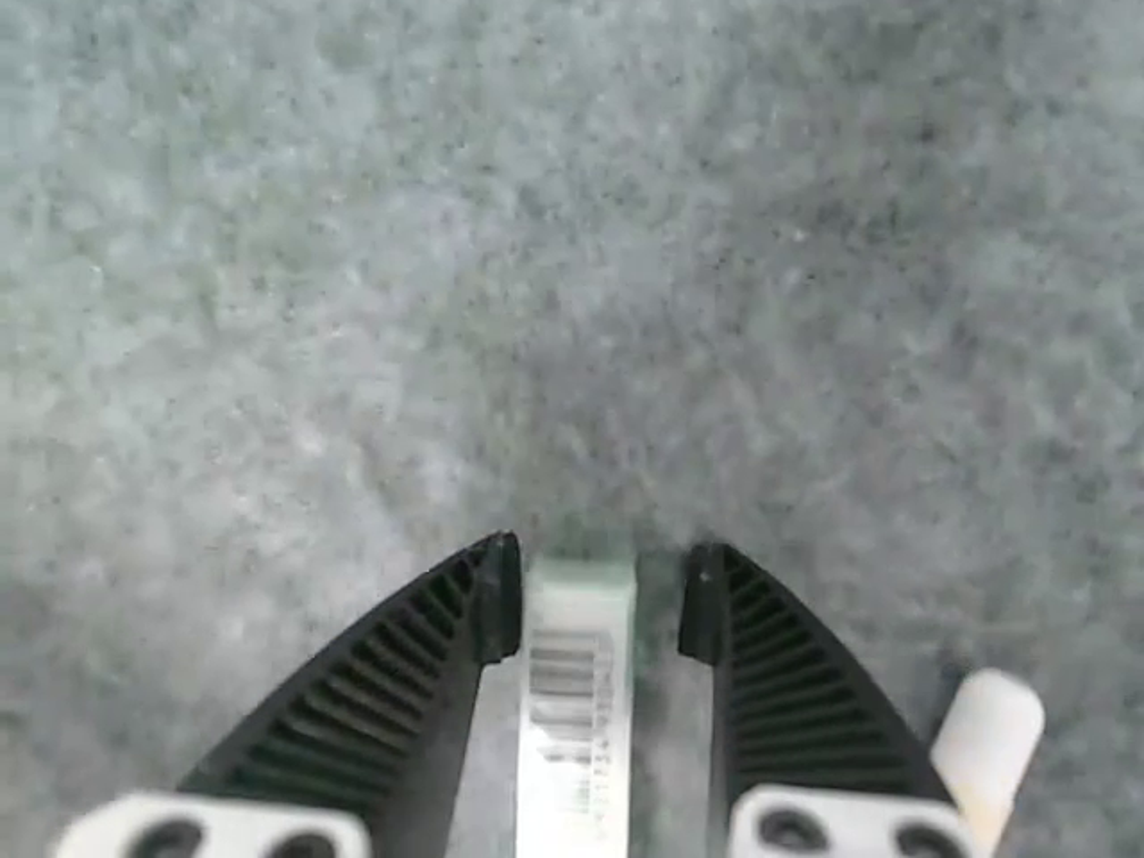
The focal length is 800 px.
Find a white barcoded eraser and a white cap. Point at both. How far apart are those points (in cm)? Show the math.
White barcoded eraser: pixel (576, 689), depth ≈ 11.5 cm
White cap: pixel (985, 723), depth ≈ 11.1 cm
Difference in the image plane ≈ 5.6 cm
Depth difference = 11.5 − 11.1 = 0.4 cm
Total distance = √(difference in the image plane² + depth difference²) = √(5.6² + 0.4²) = 5.6 cm
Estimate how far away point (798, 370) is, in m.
0.117
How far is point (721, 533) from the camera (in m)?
0.119
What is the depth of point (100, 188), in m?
0.126
